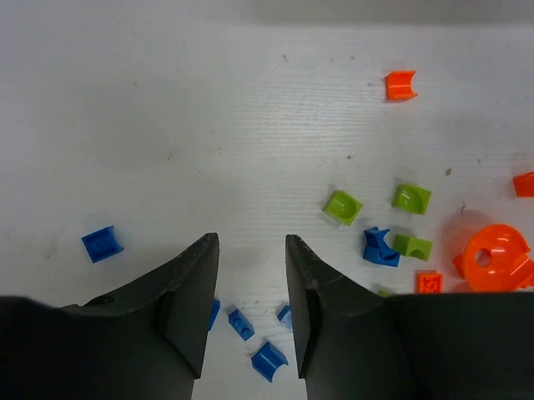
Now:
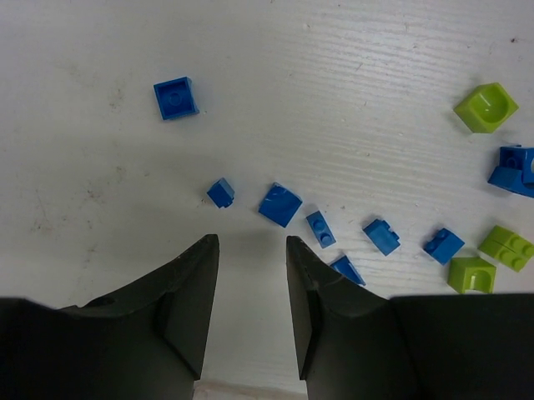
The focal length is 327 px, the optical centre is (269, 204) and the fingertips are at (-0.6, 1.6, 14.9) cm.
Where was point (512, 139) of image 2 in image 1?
[370, 224]
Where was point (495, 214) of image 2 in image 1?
[376, 282]
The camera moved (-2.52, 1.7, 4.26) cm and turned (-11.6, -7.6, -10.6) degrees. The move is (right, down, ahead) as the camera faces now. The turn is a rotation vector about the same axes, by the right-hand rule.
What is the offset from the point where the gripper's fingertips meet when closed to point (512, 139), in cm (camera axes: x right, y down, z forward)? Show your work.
In image 1: (370, 224)
Lens distortion: small
Corrected for the turn = (370, 224) rotated by (11.6, 7.6, 10.6) degrees = (420, 181)
Disparity in x = 420 − 512 = -92 px
Pixels from centre = 420 − 269 = 151 px
Depth = (focal length × move right − pixels from centre × move ahead) / disparity = (327 × (-2.52) − 151 × 4.26) / (-92) = (-824.04 − 643.26) / (-92) = -1467.3 / (-92) = 15.9 cm
Right of the camera ≈ 12.0 cm
Down from the camera ≈ -3.2 cm
Offset = (right, down, depth) − fingertips = (12.0, -3.2, 15.9) − (-0.6, 1.6, 14.9) = (12.6, -4.8, 1.0) cm
Is that point where the fingertips would close? no
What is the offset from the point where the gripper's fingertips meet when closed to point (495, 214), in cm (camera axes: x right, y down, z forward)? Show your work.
In image 1: (376, 282)
Lens distortion: small
Corrected for the turn = (376, 282) rotated by (11.6, 7.6, 10.6) degrees = (411, 239)
Disparity in x = 411 − 495 = -84 px
Pixels from centre = 411 − 269 = 142 px
Depth = (focal length × move right − pixels from centre × move ahead) / disparity = (327 × (-2.52) − 142 × 4.26) / (-84) = (-824.04 − 604.92) / (-84) = -1428.96 / (-84) = 17.0 cm
Right of the camera ≈ 11.9 cm
Down from the camera ≈ 0.5 cm
Offset = (right, down, depth) − fingertips = (11.9, 0.5, 17.0) − (-0.6, 1.6, 14.9) = (12.5, -1.1, 2.1) cm
Is that point where the fingertips would close? no
